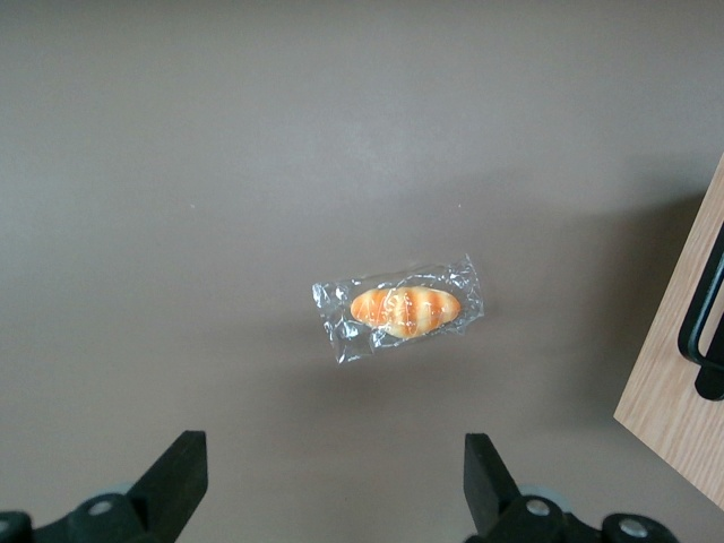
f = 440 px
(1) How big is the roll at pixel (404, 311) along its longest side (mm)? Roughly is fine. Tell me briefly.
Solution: Estimated 131 mm.
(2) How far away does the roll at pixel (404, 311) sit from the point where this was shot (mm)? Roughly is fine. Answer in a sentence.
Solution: I'd say 518 mm.
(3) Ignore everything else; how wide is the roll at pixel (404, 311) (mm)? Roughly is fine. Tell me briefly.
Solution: Around 61 mm, I'd say.
